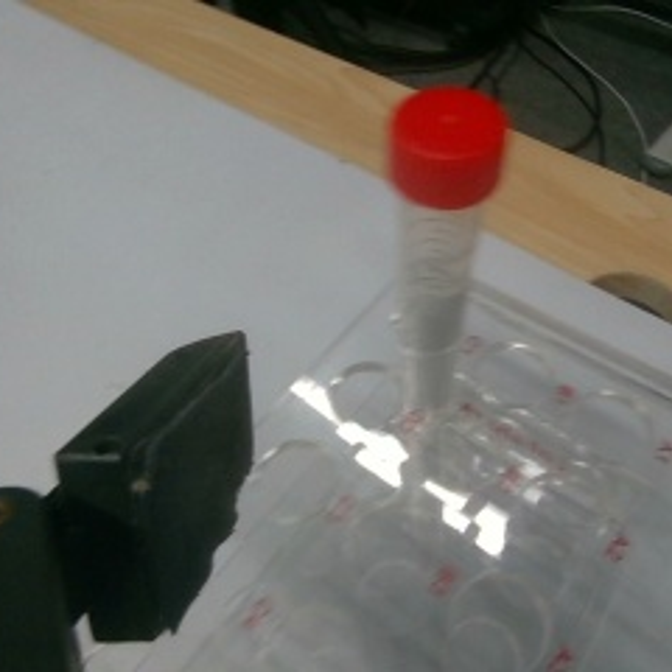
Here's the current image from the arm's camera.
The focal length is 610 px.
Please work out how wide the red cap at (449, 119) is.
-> 0.018 m
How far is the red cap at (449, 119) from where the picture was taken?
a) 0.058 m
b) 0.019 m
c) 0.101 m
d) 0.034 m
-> c
